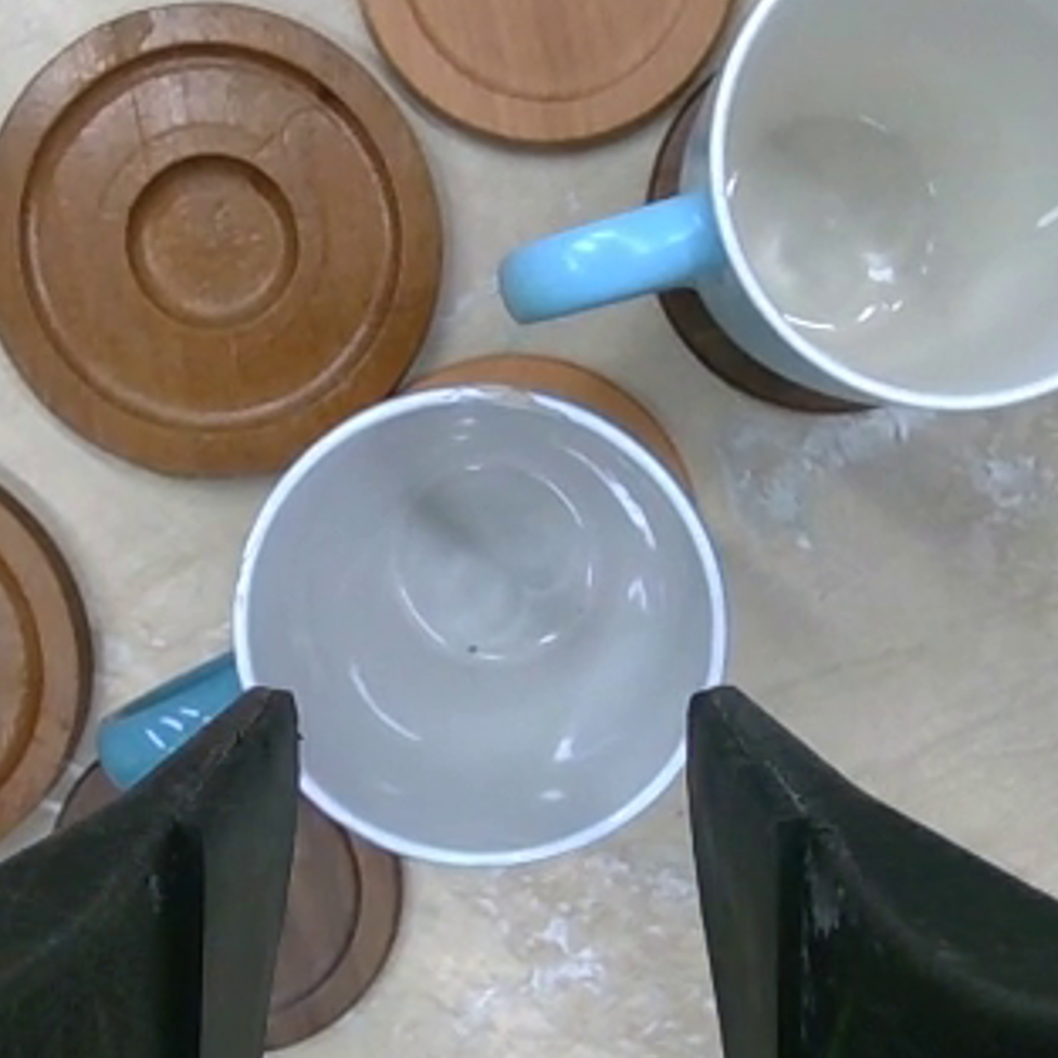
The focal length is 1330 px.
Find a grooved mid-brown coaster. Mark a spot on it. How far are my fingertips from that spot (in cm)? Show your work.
Where the fingertips would meet: at (492, 710), depth ≈ 15.0 cm
Grooved mid-brown coaster: at (204, 211), depth ≈ 31.4 cm
Forward = object depth - fingertip depth = 31.4 - 15.0 = 16.4 cm
Right of the fingertips ≈ -7.0 cm
Down from the fingertips ≈ -10.1 cm
Straight-line distance = √(forward² + right² + down²) = √(16.4² + (-7.0)² + (-10.1)²) = 20.5 cm
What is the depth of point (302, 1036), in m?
0.34
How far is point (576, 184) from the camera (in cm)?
31.9
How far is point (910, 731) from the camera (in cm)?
33.6
